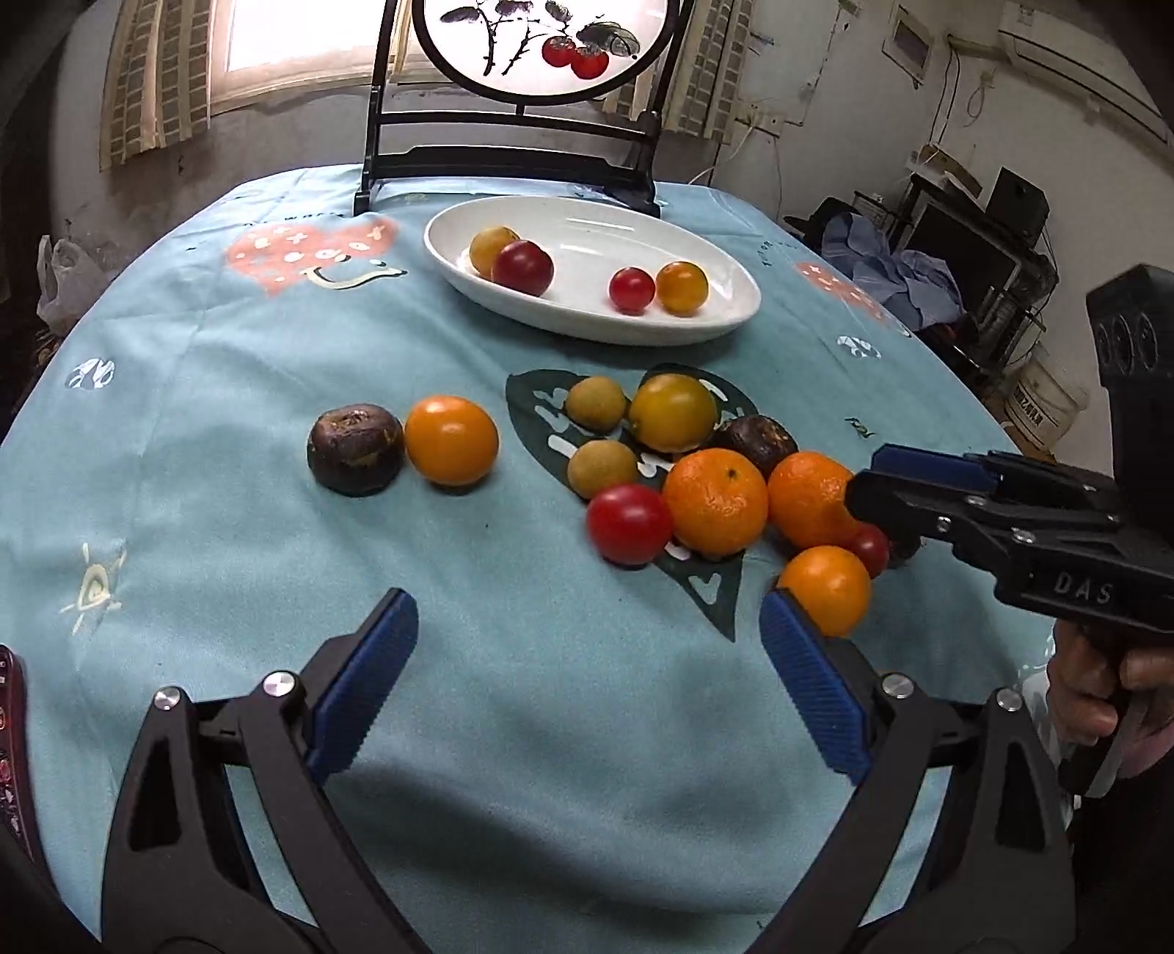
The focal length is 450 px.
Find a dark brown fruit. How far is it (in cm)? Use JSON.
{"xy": [356, 442], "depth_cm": 15.6}
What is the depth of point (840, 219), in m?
0.990
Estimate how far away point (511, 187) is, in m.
0.505
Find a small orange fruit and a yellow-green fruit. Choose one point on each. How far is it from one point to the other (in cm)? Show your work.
Small orange fruit: pixel (715, 494), depth ~ 16.4 cm
Yellow-green fruit: pixel (601, 465), depth ~ 17.7 cm
Gap across the image ~ 4.4 cm
Depth gap = 17.7 - 16.4 = 1.3 cm
Straight-line distance = sqrt(gap across the image**2 + depth gap**2) = sqrt(4.4**2 + 1.3**2) = 4.6 cm
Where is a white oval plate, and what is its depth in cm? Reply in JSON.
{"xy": [593, 240], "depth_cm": 38.5}
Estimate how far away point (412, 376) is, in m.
0.213
